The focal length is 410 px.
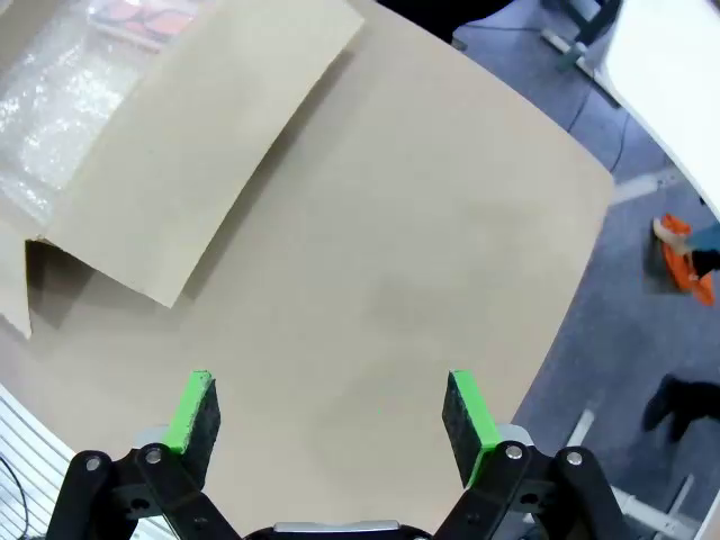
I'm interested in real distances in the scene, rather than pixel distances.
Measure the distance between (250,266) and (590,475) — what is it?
329 mm

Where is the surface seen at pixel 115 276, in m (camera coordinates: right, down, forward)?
(-0.196, -0.002, 0.286)

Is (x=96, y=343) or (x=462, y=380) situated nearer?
(x=462, y=380)

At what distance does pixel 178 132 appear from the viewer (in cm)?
29.0

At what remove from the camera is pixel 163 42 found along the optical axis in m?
0.334

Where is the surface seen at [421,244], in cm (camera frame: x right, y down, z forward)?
(5.8, -3.2, 39.1)

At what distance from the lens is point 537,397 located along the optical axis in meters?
1.307

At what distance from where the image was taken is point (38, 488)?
31.4cm

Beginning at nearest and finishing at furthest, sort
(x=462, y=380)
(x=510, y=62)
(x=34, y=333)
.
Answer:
(x=462, y=380) → (x=34, y=333) → (x=510, y=62)

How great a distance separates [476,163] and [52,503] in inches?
24.15

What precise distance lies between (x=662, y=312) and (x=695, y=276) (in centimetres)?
25.0

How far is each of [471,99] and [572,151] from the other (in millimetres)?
140

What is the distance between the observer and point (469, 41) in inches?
54.95

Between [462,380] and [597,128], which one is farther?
[597,128]

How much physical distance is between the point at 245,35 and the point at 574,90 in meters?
1.659

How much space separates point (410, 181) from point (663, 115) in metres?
0.479

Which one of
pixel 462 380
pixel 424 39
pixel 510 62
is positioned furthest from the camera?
pixel 510 62

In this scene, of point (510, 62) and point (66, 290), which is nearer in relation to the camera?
point (66, 290)

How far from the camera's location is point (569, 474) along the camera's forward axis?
0.082m

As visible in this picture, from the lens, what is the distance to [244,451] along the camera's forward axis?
0.351m

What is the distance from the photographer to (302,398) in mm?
363

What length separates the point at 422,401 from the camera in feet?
1.246

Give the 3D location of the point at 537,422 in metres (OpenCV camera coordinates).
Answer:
(0.629, 0.514, 1.301)
